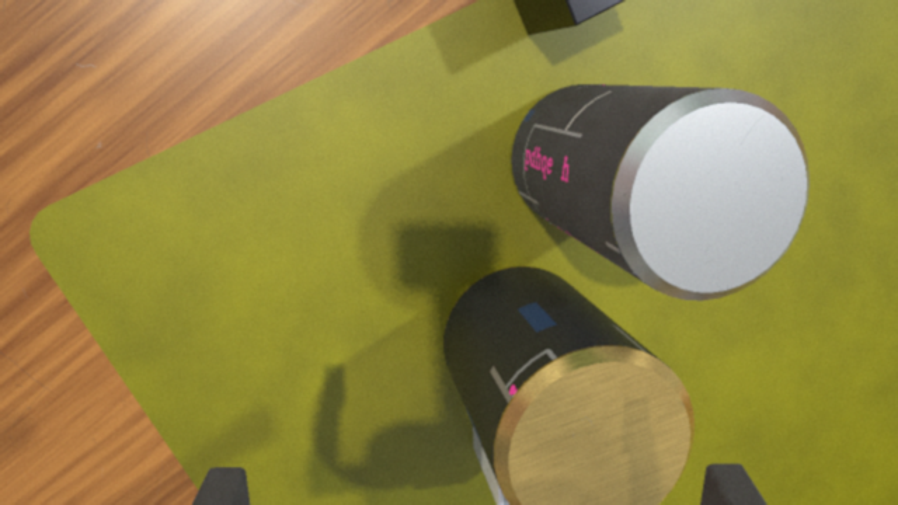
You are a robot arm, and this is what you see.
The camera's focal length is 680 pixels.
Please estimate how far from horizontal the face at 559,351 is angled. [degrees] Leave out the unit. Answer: 88
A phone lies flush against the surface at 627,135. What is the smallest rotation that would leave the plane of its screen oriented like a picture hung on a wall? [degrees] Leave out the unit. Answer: 1
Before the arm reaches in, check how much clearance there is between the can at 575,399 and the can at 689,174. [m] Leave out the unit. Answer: 0.023
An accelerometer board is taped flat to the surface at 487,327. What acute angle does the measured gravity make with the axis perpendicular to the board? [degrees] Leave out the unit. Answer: 90
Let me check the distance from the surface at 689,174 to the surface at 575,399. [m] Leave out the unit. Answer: 0.082
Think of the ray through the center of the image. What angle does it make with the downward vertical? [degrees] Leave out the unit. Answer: 18
